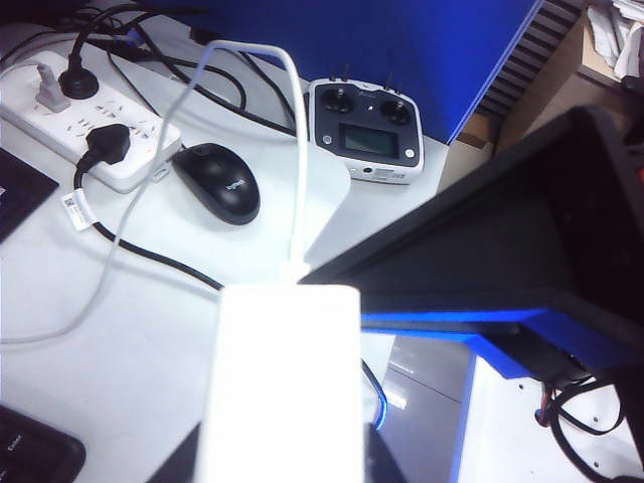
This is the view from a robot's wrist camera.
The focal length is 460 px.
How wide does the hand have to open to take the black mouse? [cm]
5.9 cm

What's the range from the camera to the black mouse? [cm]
45.7 cm

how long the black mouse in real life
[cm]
10.1 cm

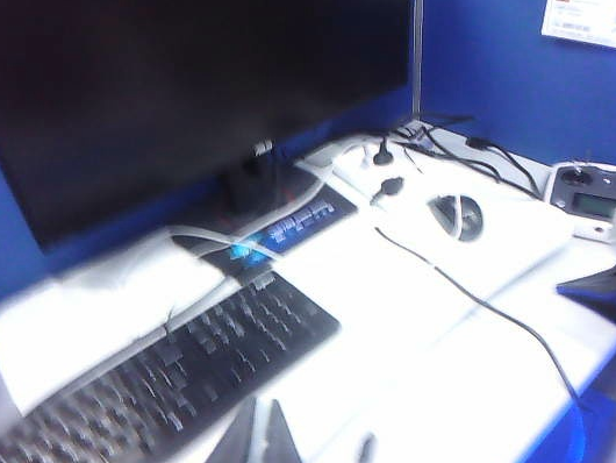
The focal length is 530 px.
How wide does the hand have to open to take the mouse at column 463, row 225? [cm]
6.1 cm

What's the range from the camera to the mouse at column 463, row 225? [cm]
75.2 cm

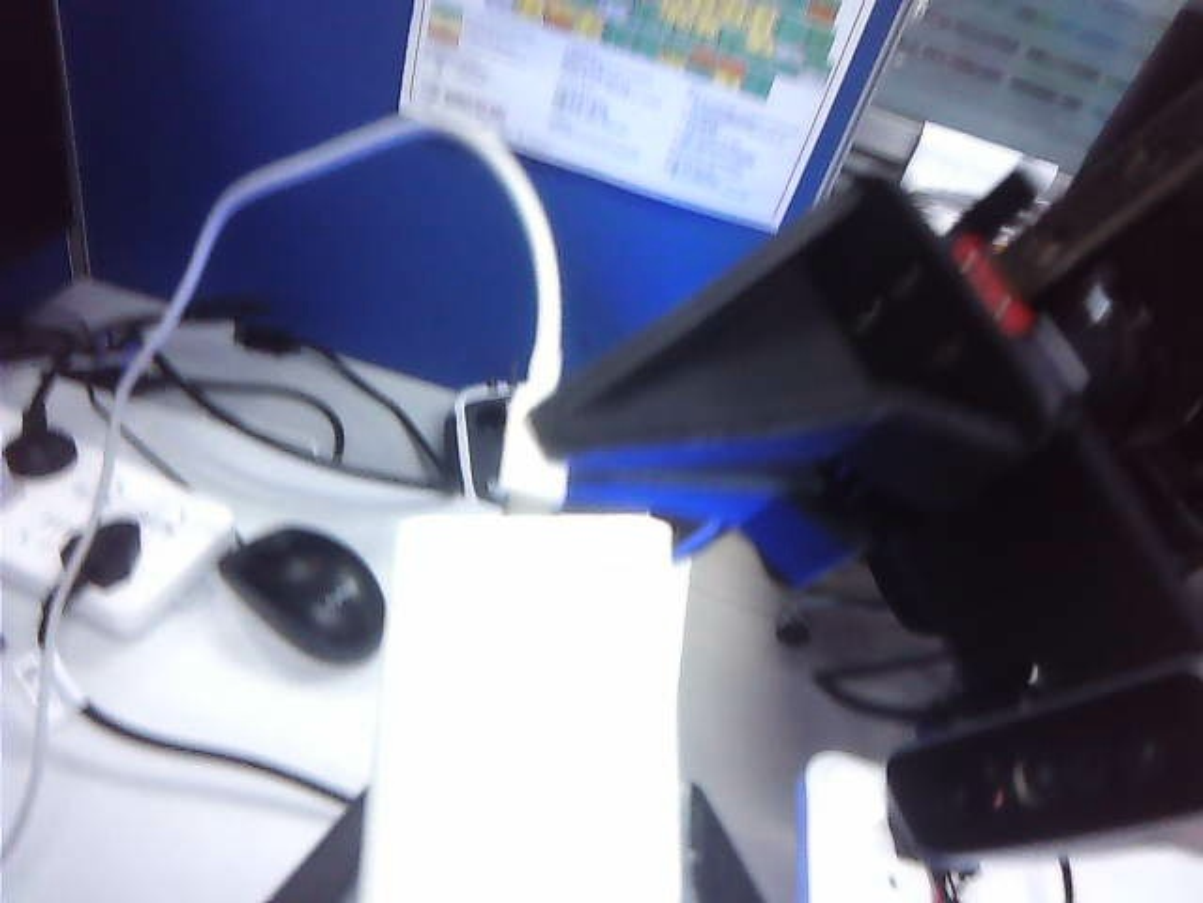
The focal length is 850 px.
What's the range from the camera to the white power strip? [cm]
50.2 cm

